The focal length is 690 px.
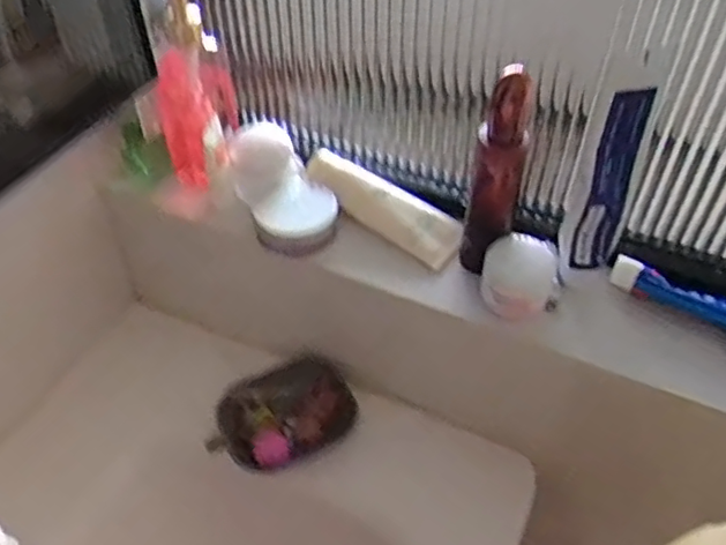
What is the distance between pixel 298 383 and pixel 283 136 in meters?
0.23

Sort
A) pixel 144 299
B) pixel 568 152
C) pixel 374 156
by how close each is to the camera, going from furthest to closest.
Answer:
pixel 144 299, pixel 374 156, pixel 568 152

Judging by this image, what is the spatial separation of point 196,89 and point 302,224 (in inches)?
6.04

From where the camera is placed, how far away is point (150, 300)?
75.2 cm

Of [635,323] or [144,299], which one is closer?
[635,323]

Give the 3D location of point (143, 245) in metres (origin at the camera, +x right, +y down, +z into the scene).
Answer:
(-0.221, -0.027, 0.704)

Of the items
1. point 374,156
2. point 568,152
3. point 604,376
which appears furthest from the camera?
point 374,156

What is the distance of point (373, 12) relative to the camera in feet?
1.87

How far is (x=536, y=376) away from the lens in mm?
573

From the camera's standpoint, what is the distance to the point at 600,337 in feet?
1.79

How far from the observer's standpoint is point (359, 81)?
2.057 ft

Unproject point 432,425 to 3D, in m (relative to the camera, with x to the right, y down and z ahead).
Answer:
(0.066, 0.145, 0.648)

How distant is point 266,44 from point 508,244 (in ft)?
0.95

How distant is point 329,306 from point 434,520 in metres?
0.21

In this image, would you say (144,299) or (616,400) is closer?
(616,400)

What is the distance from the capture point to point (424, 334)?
59.7 centimetres

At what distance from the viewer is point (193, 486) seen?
1.950ft

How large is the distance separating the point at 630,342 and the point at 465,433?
185 millimetres

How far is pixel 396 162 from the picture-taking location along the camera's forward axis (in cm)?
65.7

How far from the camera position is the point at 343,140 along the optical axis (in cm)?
67.2

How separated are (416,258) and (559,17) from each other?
18.69 inches

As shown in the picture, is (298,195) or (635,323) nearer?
(635,323)

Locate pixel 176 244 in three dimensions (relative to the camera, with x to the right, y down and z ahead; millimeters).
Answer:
(-182, -28, 679)
